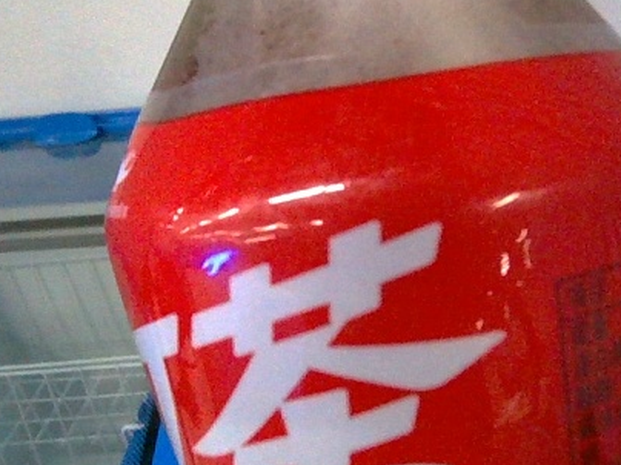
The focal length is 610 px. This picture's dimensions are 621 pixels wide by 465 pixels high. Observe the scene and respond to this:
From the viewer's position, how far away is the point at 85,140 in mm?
829

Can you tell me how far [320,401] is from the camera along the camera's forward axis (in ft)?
0.186

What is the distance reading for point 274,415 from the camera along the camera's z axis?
5.8 centimetres

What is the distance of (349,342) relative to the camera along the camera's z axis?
5.6 cm

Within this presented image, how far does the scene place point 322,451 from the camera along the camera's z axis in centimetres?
5.7

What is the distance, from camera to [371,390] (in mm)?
56
